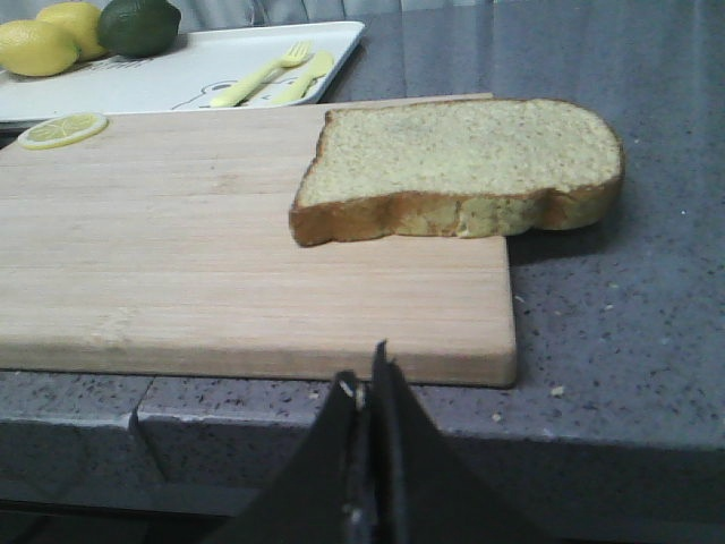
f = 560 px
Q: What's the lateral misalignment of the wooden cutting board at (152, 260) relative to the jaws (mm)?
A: 93 millimeters left
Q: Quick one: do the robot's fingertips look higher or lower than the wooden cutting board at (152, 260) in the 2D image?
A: Lower
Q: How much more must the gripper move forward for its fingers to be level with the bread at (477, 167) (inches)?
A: 5.7 inches
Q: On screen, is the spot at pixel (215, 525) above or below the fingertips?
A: Below
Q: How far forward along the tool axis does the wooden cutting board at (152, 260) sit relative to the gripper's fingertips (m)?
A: 0.129 meters
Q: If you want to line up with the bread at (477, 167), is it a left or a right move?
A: Right
